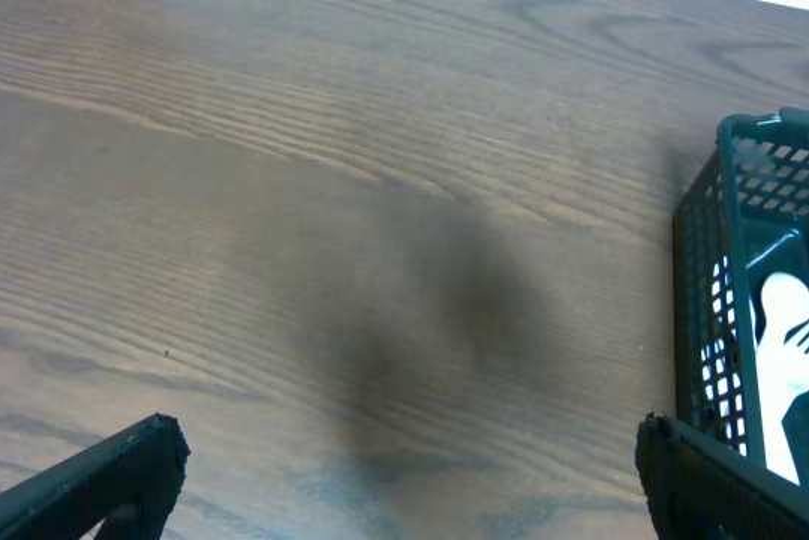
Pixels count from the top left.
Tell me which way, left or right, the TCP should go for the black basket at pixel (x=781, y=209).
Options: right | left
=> right
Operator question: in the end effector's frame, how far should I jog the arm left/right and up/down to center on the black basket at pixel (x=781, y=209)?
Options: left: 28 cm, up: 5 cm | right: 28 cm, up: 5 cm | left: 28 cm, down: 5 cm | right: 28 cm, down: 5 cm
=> right: 28 cm, down: 5 cm
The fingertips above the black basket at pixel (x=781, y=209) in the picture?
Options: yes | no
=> no
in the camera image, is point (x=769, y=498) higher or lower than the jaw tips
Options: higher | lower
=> lower
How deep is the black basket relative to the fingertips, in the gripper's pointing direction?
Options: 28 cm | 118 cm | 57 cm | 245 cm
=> 28 cm
